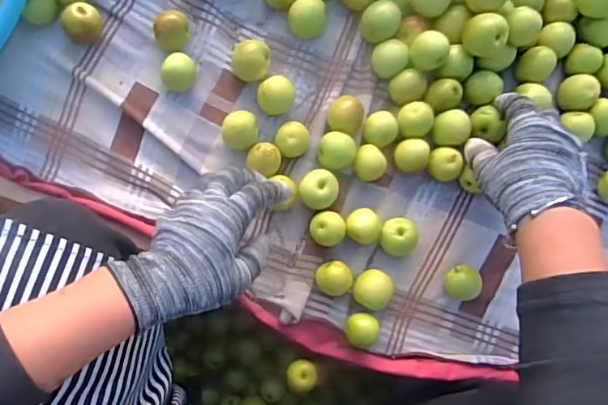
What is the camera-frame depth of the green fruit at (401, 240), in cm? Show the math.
Opposite edges: (378, 238), (418, 238)
Actual size parallel to the image plane ≈ 3.6 cm
Apparent size = 418 - 378 = 40 px
Focal length ≈ 520 px
Distance from the camera = focal length × actual size / apparent size = 520 × 3.6 / 40 = 46.8 cm
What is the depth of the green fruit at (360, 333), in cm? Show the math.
Opposite edges: (362, 312), (362, 349)
Actual size parallel to the image plane ≈ 3.4 cm
Apparent size = 349 - 312 = 37 px
Distance from the camera = focal length × actual size / apparent size = 520 × 3.4 / 37 = 47.8 cm
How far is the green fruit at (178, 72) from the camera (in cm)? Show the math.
Opposite edges: (178, 52), (178, 93)
Actual size parallel to the image plane ≈ 3.7 cm
Apparent size = 93 - 52 = 41 px
Distance from the camera = focal length × actual size / apparent size = 520 × 3.7 / 41 = 46.9 cm
